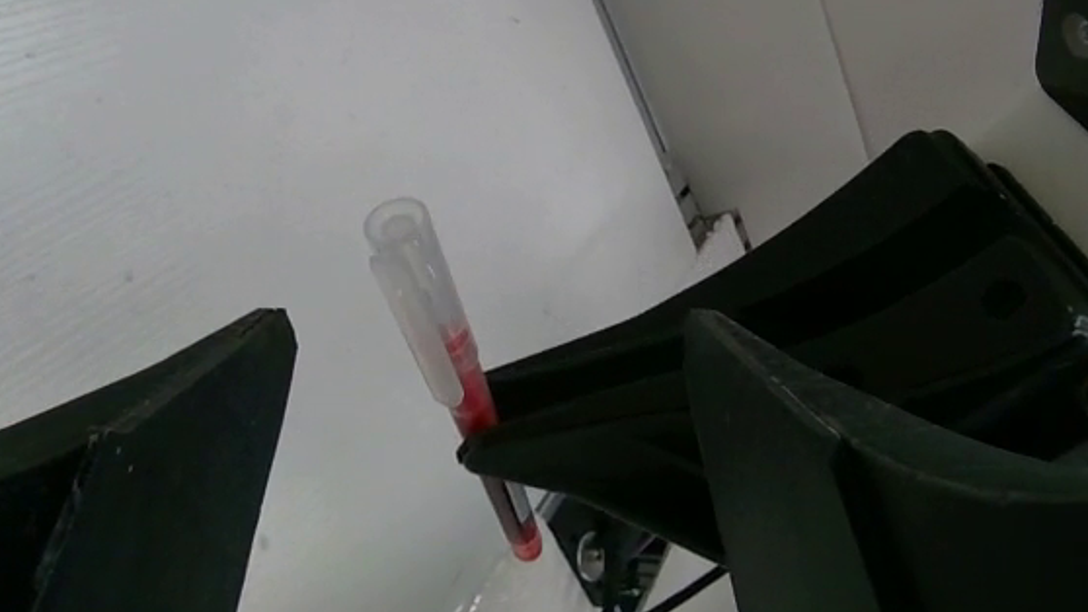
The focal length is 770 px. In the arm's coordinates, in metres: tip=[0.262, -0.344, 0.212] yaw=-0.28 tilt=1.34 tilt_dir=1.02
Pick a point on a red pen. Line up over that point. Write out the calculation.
Red pen: pixel (429, 322)
Where the gripper would land: (78, 404)
Gap right in the image ≈ -0.014 m, ignoring height (the point only appears right of the landing spot because of the viewpoint)
Gap up in the image ≈ -0.002 m
Image right, in the arm's axes = (cos(yaw), sin(yaw)) = (cos(-0.28), sin(-0.28)) = (0.961, -0.276)
Image up, in the arm's axes = (-sin(yaw), cos(yaw)) = (0.276, 0.961)
Move = gap right × image right + gap up × image up = -0.014 × (0.961, -0.276) + (-0.002) × (0.276, 0.961) = (-0.014, 0.002) m
New position = tip + move = (0.262, -0.344) + (-0.014, 0.002) = (0.248, -0.342) m
Length of the move = √((-0.014)² + 0.002²) = 0.014 m
Lined up already (within 0.02 m)? 0.014 < 0.02, so yes
